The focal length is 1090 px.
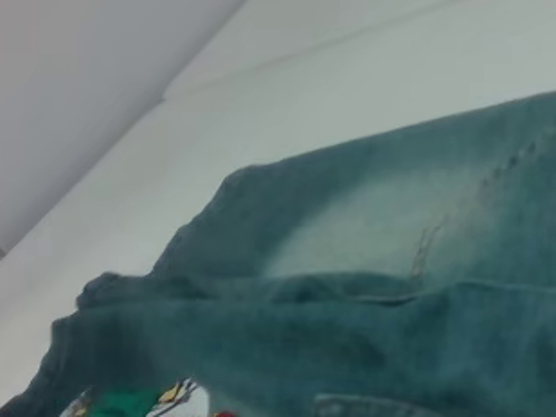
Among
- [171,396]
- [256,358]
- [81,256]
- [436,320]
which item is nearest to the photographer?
[436,320]

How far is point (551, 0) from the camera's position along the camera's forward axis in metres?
0.571

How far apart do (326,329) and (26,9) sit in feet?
2.092

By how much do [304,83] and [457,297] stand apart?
420mm

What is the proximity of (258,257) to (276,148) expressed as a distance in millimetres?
139

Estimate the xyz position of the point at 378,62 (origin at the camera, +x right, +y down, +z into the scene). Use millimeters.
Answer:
(63, -92, 682)

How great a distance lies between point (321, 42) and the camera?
2.639ft

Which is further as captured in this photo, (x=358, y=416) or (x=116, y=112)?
(x=116, y=112)

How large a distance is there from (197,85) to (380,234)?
0.494 metres

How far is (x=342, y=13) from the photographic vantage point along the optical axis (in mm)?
824

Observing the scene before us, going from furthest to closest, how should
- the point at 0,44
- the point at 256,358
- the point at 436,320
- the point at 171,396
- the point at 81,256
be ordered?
the point at 0,44 → the point at 81,256 → the point at 171,396 → the point at 256,358 → the point at 436,320

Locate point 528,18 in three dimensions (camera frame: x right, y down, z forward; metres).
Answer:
(0.132, -0.101, 0.574)

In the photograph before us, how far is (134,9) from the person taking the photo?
1012mm

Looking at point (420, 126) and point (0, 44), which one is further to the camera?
point (0, 44)

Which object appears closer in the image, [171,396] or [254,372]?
[254,372]

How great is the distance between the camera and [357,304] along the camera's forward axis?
39.5 cm

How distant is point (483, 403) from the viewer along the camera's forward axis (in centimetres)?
32.1

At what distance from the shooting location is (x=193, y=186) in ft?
2.422

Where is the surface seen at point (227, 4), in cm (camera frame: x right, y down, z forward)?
(-4.7, -19.5, 106.4)

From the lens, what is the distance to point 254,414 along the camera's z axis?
431 mm

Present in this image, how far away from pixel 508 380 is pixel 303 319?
0.382ft

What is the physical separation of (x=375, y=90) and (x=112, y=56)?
1.346 feet

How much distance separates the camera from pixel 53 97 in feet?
3.183
